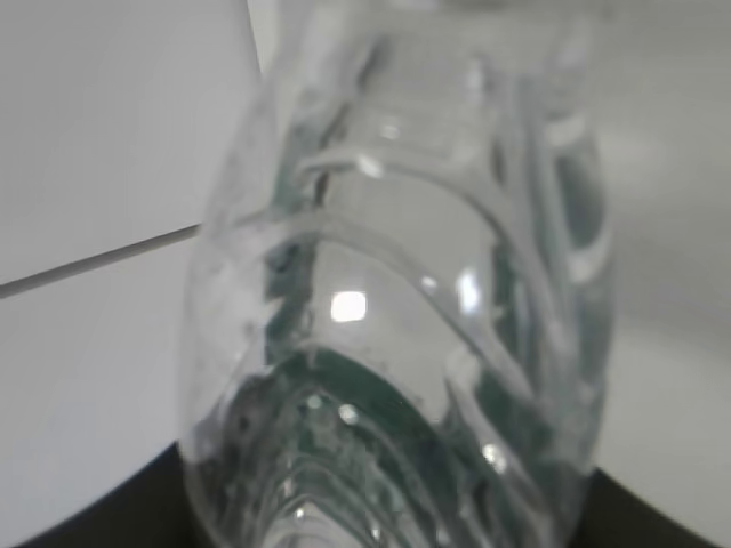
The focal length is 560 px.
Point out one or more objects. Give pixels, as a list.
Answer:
- clear ribbed bottle (400, 309)

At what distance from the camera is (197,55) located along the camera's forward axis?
36.3 centimetres

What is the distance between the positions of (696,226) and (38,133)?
1.073 feet

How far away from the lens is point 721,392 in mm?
213

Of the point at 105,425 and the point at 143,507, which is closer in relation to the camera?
the point at 143,507

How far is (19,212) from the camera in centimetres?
32.0

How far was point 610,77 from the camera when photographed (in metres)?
0.205

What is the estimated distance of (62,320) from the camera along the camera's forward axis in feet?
1.143

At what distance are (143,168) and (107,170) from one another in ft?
0.068

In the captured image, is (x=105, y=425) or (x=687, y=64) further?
(x=105, y=425)

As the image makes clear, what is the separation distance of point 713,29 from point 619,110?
0.039 m

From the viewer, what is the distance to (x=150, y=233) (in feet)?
1.208

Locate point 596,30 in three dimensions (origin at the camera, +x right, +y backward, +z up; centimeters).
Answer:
(8.3, -20.3, 8.1)

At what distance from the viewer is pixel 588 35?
206 mm

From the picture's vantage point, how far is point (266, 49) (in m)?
0.377

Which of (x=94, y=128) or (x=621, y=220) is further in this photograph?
(x=94, y=128)

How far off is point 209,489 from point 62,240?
305 millimetres

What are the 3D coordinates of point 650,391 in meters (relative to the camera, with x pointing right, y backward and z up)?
(0.119, -0.238, -0.057)
